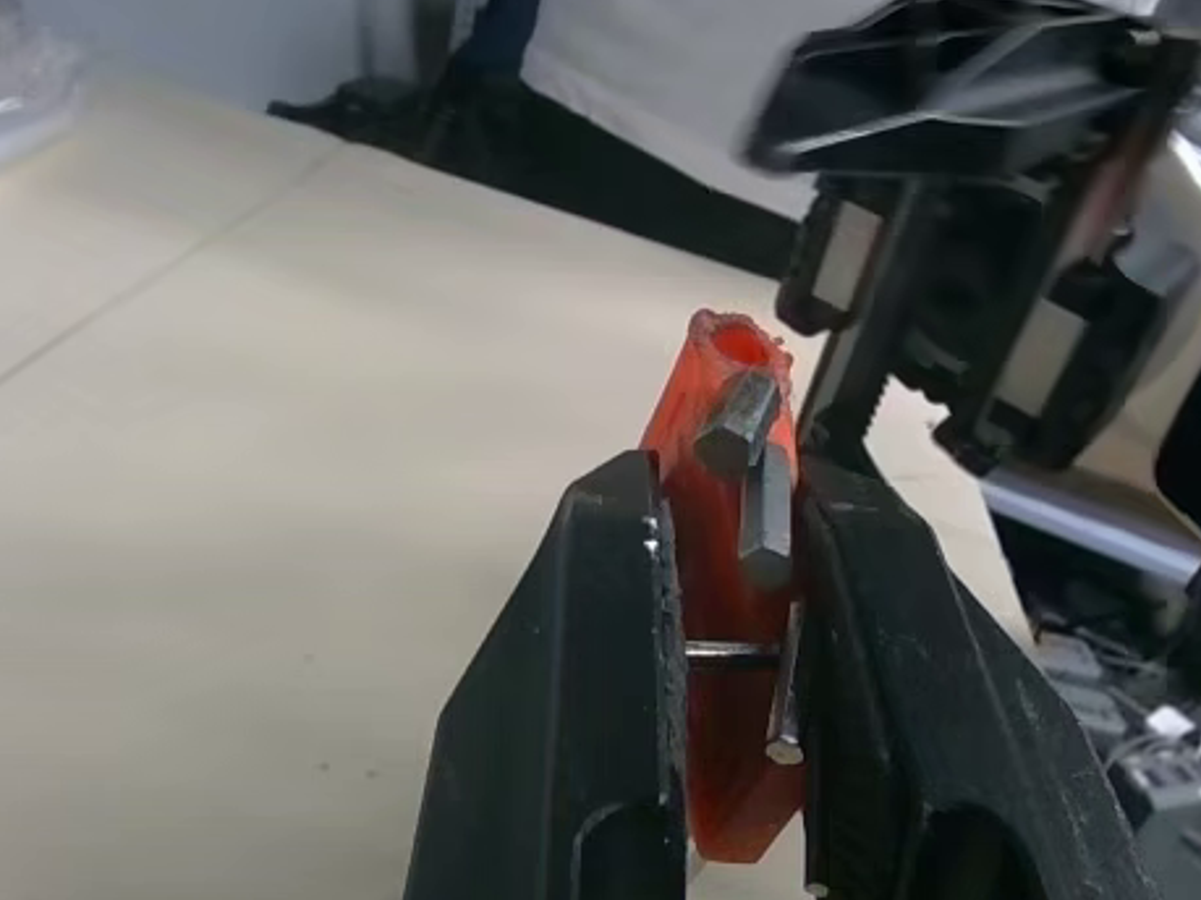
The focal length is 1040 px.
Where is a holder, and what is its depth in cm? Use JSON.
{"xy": [728, 563], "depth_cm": 8.6}
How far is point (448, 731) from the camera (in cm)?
6.7
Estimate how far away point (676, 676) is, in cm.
6.6
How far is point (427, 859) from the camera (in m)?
0.060
